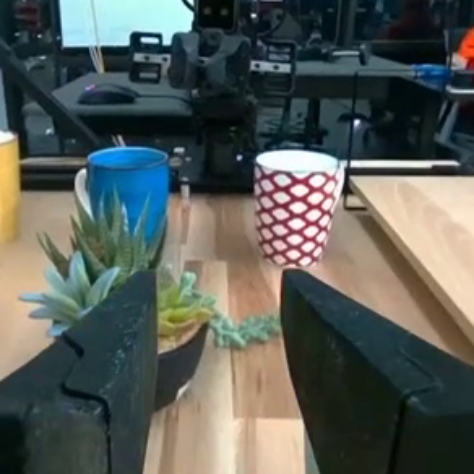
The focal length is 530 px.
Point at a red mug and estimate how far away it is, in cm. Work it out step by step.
Position in the image: (297, 184)
Endpoints: (255, 204), (331, 211)
Size in pixels = sqrt((331 - 255)^2 + (211 - 204)^2) = 76 px
Actual size ≈ 7.4 cm
Distance from the camera = focal length * actual size / size in pixels = 530 * 7.4 / 76 = 51.6 cm
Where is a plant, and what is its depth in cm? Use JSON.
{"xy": [73, 296], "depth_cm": 31.3}
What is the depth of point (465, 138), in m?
3.014
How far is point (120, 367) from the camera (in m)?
0.064
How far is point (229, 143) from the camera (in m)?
0.749
